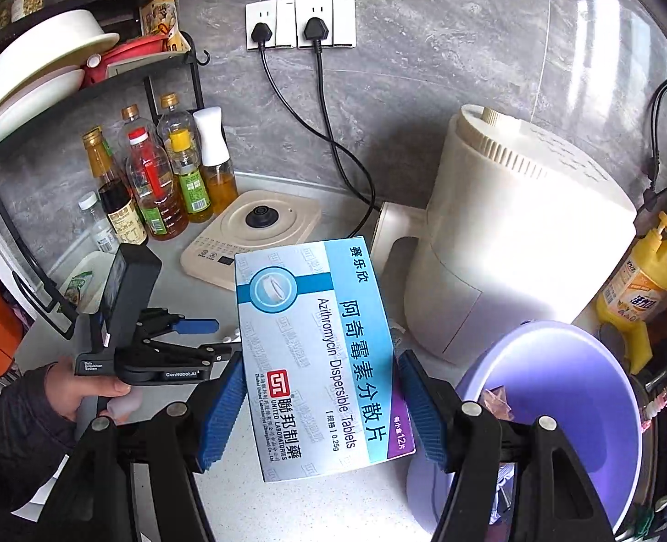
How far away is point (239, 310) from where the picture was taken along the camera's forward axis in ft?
0.376

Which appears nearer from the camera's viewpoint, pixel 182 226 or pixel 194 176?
pixel 194 176

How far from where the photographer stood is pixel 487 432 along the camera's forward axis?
61 millimetres

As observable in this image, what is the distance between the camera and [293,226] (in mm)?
444

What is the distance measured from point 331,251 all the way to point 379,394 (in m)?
0.066

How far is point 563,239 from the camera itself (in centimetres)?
15.7

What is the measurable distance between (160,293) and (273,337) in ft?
1.197

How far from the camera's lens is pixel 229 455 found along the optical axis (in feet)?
0.770

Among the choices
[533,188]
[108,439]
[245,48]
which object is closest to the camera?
[108,439]

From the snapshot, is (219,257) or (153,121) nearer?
(219,257)

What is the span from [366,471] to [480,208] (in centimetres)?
26.2

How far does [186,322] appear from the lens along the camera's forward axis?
0.289 meters

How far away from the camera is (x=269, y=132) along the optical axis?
0.449 metres

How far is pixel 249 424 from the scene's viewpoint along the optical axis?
0.261 m

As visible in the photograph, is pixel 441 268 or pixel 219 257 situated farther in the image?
pixel 219 257

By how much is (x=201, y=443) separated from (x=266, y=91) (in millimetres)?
483

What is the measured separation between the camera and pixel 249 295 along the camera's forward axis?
118mm

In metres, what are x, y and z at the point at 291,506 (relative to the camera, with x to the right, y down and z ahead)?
(-0.039, 0.229, 0.202)

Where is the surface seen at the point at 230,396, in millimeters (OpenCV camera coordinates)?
(-36, 43, 86)

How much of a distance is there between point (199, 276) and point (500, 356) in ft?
1.265

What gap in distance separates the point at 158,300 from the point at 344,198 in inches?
13.79

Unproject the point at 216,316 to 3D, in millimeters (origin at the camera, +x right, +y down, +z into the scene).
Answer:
(-159, 61, 358)

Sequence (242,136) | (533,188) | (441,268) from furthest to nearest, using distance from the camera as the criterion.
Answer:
1. (242,136)
2. (441,268)
3. (533,188)
